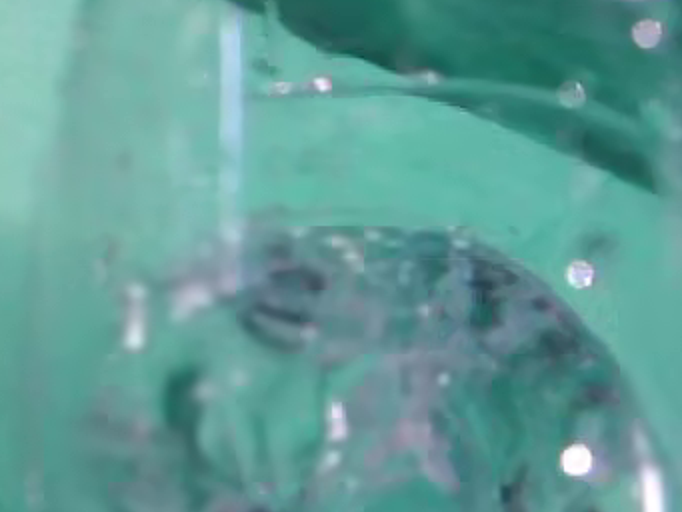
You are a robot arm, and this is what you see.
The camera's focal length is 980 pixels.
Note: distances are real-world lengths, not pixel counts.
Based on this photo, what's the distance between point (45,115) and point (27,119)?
0.8 centimetres

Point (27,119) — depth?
47.7 centimetres

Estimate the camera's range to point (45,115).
47.9 centimetres

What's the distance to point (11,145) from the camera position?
45.6 centimetres

